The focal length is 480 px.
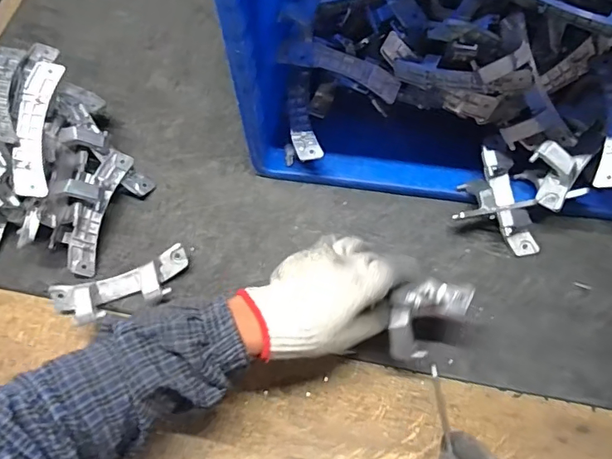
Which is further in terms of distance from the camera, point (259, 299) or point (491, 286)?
point (491, 286)

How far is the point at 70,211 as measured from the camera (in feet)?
1.80

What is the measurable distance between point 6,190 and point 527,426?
0.60 m

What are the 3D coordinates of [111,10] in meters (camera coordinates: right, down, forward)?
(-0.310, -0.349, 0.757)

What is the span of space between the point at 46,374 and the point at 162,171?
0.33 metres

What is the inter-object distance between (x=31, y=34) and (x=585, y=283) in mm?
870

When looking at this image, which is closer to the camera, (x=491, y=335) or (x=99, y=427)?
(x=99, y=427)

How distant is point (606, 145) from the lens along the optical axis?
49.8cm

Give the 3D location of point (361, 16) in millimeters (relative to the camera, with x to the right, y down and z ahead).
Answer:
(71, -273, 606)

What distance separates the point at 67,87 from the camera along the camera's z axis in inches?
24.12

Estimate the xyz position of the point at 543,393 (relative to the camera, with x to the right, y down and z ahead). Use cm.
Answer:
(24.2, 16.7, 48.4)

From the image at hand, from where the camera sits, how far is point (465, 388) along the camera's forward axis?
1.624ft

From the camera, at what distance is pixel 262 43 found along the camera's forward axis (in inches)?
19.64

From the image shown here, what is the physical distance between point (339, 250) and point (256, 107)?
0.633 feet

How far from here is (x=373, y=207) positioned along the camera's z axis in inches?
23.76

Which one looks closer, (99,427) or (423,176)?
(99,427)

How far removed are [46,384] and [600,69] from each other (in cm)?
61.7

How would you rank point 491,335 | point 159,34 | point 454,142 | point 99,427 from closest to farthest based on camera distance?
point 99,427 → point 491,335 → point 454,142 → point 159,34

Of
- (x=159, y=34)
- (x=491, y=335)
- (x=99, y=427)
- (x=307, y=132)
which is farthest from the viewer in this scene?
(x=159, y=34)

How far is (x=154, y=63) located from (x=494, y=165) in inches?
19.86

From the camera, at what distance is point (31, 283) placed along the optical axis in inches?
22.03

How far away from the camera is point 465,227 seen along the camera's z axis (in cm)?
58.8

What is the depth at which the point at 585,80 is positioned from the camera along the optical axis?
21.22 inches
